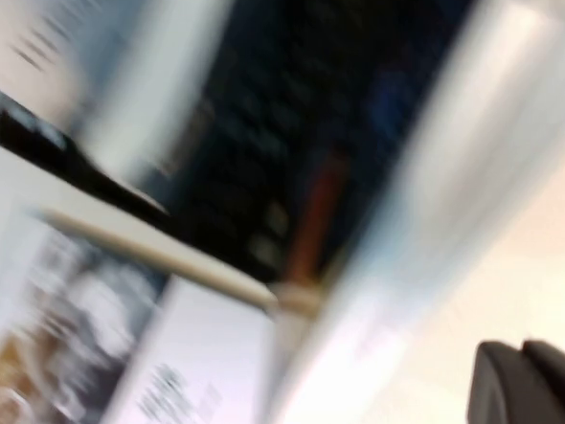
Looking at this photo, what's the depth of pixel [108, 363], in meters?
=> 0.382 meters
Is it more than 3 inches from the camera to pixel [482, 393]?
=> Yep
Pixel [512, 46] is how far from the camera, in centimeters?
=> 40.3 centimeters
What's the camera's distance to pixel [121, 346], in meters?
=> 0.383 meters
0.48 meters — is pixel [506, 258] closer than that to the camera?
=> Yep
